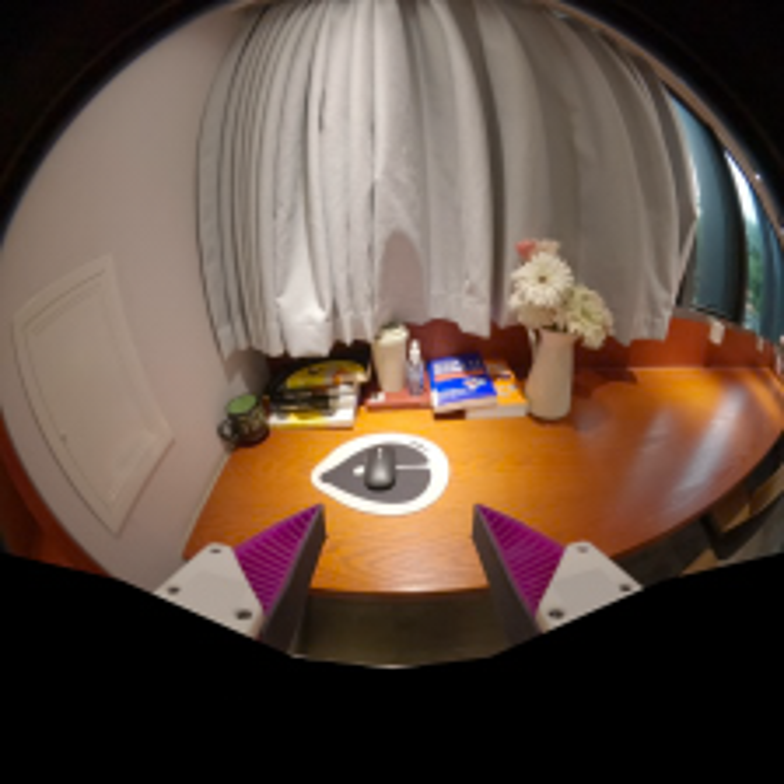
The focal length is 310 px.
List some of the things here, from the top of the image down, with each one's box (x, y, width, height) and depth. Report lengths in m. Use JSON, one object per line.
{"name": "white flower", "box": [536, 238, 24, 18], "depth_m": 0.495}
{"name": "white flower", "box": [511, 248, 63, 60], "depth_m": 0.486}
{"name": "white flower", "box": [556, 284, 56, 66], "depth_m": 0.489}
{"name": "white flower", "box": [508, 290, 48, 39], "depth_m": 0.539}
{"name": "white cup", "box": [371, 326, 39, 66], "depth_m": 0.685}
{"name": "white flower vase", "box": [525, 329, 53, 91], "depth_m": 0.617}
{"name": "clear spray bottle", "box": [406, 340, 18, 56], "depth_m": 0.708}
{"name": "blue book", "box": [427, 354, 70, 59], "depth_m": 0.726}
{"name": "orange book", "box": [466, 357, 62, 63], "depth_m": 0.705}
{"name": "red book", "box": [364, 374, 66, 39], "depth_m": 0.747}
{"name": "green mug", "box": [217, 396, 53, 52], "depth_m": 0.632}
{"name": "black and white mouse pad", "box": [312, 434, 136, 80], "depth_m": 0.586}
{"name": "black computer mouse", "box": [364, 444, 32, 46], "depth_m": 0.550}

